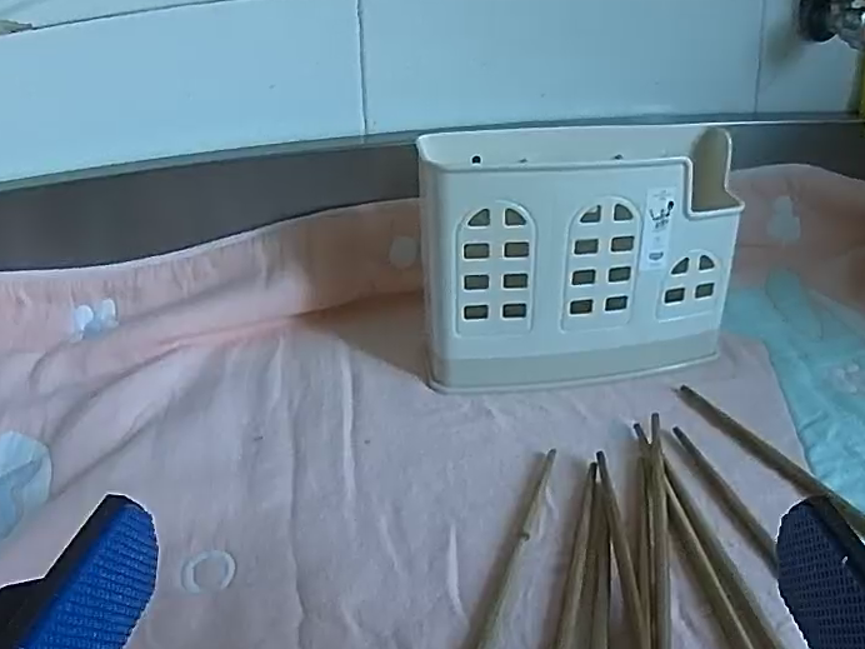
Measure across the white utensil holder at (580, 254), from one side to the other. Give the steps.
Real size ~ 15.5 cm
Edge pixels: (576, 128), (590, 380)
Apparent size = sqrt((590 - 576)**2 + (380 - 128)**2) = 252 px
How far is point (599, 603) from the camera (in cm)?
31.1
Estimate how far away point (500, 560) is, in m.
0.341
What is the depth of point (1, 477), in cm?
37.1
